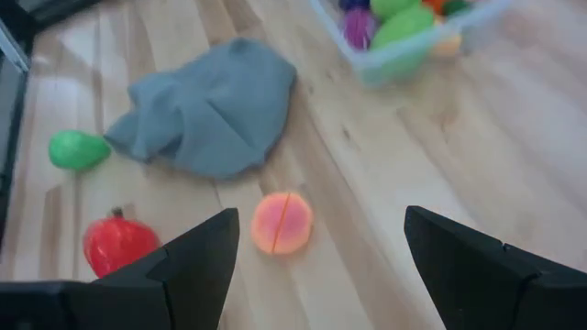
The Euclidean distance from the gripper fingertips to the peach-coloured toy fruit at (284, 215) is 5.1 inches.
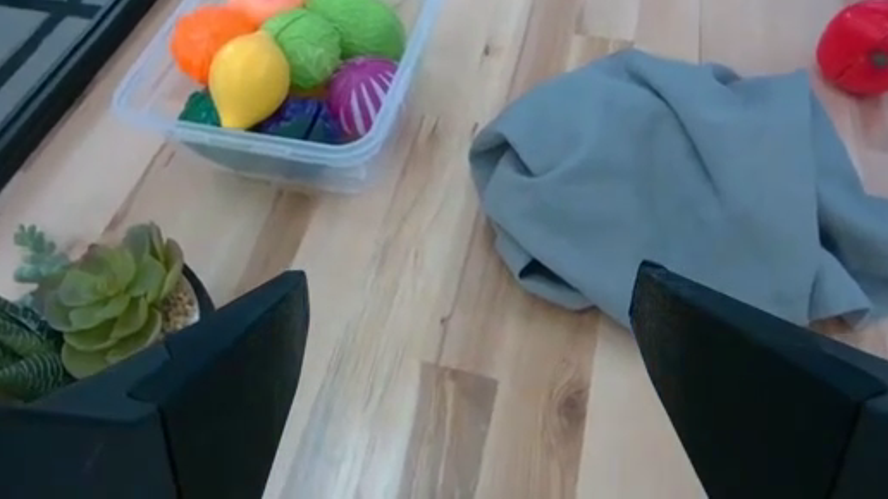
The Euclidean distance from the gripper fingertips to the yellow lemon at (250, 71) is 9.2 inches.
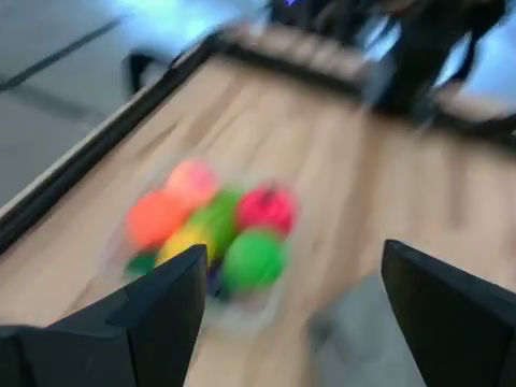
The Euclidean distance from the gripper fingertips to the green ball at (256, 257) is 7.0 inches.
